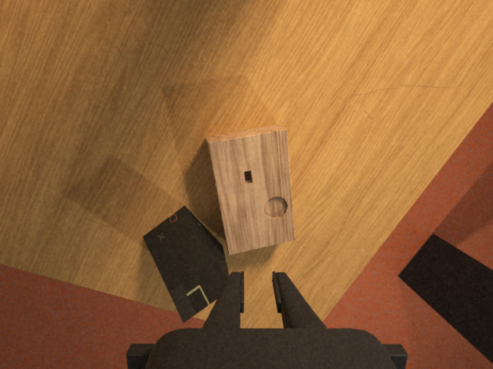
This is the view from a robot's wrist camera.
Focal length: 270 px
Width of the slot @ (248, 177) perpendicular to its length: 0.3 inches
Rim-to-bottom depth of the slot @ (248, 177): 0.4 inches
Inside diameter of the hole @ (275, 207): 1.0 inches
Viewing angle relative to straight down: 24 degrees
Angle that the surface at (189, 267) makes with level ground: 46 degrees
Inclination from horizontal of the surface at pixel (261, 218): 1 degree
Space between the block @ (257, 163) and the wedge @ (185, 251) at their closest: 0.2 inches
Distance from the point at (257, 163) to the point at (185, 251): 4.5 inches
